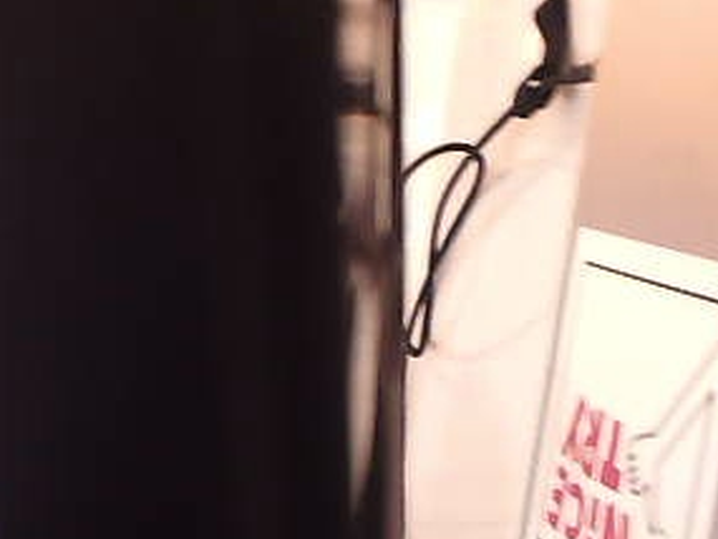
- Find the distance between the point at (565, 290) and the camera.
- It's about 0.309 m away.
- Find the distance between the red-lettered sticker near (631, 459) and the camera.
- It's about 0.258 m away.
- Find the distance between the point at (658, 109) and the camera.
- It's about 0.268 m away.
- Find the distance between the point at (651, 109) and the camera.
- It's about 0.273 m away.
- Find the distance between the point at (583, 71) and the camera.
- It's about 0.354 m away.
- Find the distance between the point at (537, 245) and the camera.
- It's about 0.393 m away.
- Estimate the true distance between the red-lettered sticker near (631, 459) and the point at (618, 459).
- Estimated: 0.007 m.
